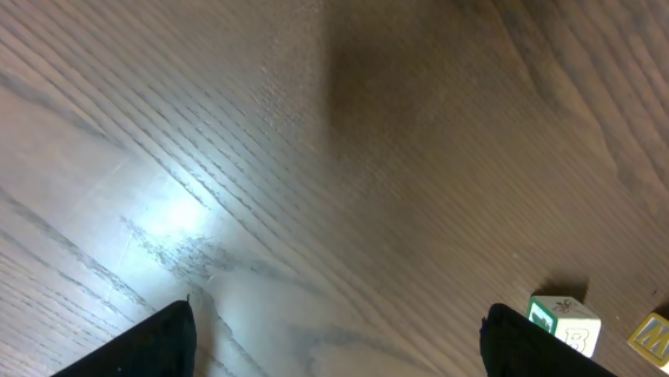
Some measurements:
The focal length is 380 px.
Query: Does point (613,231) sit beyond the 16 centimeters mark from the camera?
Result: Yes.
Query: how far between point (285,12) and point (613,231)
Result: Between point (285,12) and point (613,231), the distance is 25.5 centimeters.
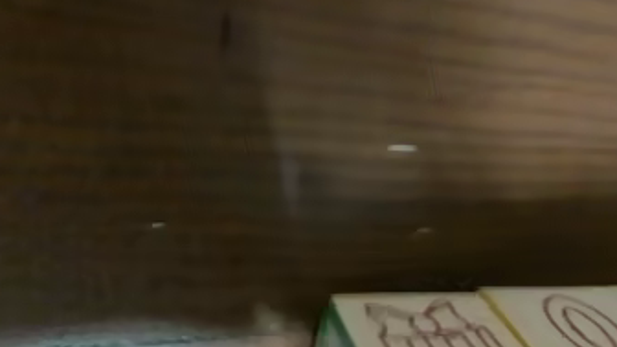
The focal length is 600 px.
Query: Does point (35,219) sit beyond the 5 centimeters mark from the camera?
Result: Yes.
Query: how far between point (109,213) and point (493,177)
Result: Between point (109,213) and point (493,177), the distance is 7.3 centimeters.
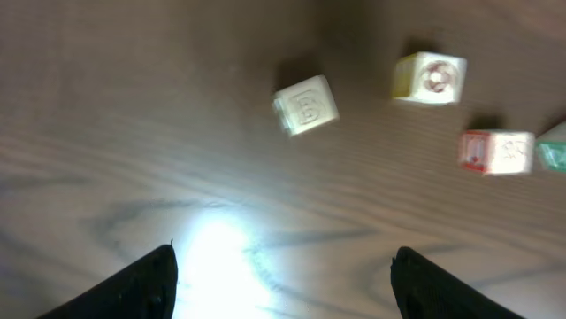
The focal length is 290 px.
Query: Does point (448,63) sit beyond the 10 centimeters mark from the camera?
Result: Yes.
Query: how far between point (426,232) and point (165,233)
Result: Between point (426,232) and point (165,233), the distance is 21.0 centimeters.
